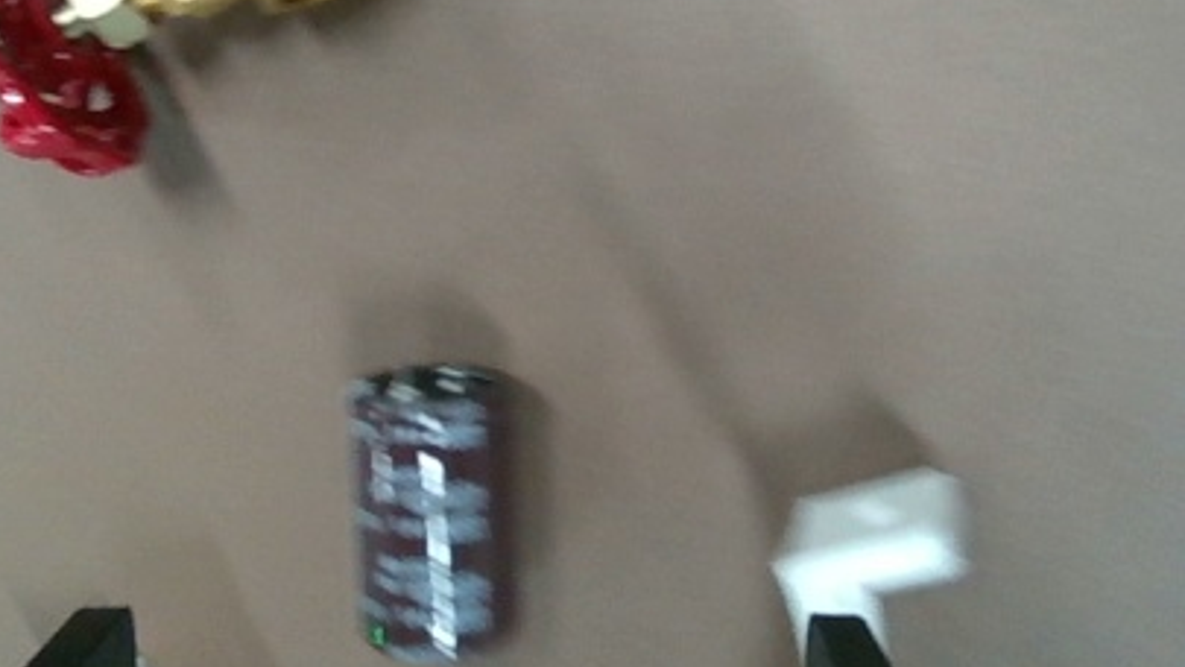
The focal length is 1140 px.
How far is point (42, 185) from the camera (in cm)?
23.7
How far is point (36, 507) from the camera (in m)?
0.254
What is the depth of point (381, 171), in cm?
21.3
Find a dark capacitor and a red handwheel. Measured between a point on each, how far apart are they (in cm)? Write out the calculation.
Dark capacitor: pixel (437, 507), depth ≈ 19.4 cm
Red handwheel: pixel (30, 59), depth ≈ 18.9 cm
Offset across the image ≈ 10.2 cm
Depth offset = 19.4 - 18.9 = 0.5 cm
Straight-line distance = √(offset across the image² + depth offset²) = √(10.2² + 0.5²) = 10.2 cm
